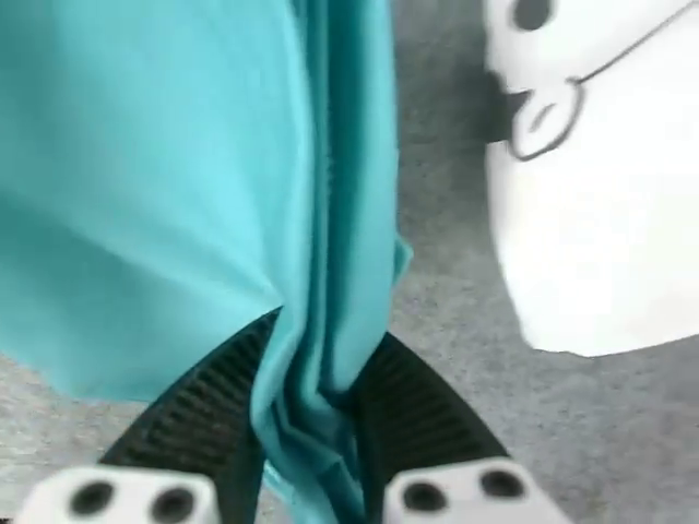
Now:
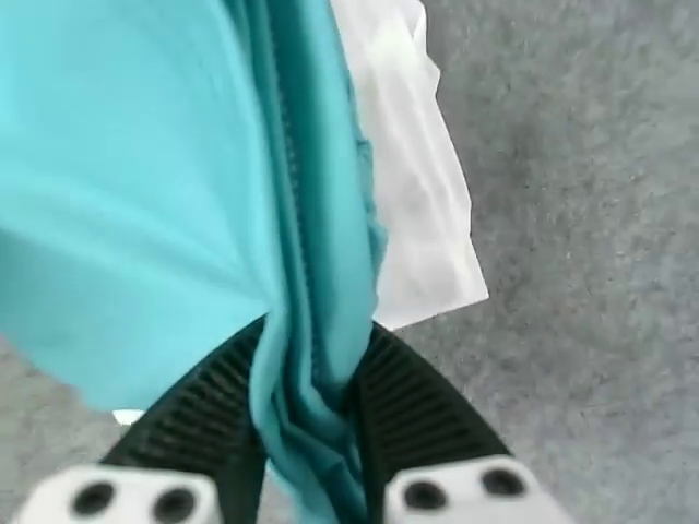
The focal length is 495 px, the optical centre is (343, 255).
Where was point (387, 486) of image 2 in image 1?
on the gripper
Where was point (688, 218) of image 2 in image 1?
out of view
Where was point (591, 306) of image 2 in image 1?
out of view
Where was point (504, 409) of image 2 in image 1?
out of view
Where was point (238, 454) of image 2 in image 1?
on the gripper
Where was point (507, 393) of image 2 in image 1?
out of view
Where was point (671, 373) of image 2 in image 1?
out of view
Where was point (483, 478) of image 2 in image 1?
on the gripper
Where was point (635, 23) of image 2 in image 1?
out of view
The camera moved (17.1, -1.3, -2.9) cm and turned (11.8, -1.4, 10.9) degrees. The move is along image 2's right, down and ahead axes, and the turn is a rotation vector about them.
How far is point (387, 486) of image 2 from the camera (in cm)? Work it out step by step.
Same point in image 1: it moves with the camera, so can't triangulate
Estimated depth ≈ 7.9 cm
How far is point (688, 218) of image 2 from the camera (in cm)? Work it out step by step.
Same point in image 1: out of view, so can't triangulate
Estimated depth ≈ 20.0 cm
